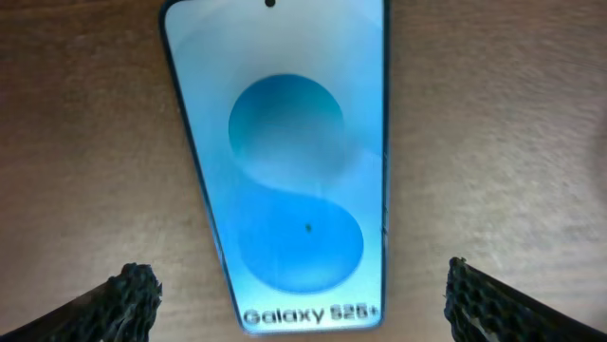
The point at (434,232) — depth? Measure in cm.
The point at (434,232) has a depth from the camera of 14.6cm.
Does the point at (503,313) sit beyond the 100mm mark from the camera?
Nope
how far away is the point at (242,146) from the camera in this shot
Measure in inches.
Along the camera's viewing axis, the point at (242,146) is 4.7in out.
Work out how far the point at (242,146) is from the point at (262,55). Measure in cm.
From the point at (242,146) to the point at (262,55) it is 3.4cm.
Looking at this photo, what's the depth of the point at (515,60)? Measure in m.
The point at (515,60) sits 0.114m from the camera.
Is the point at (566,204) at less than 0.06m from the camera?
Nope
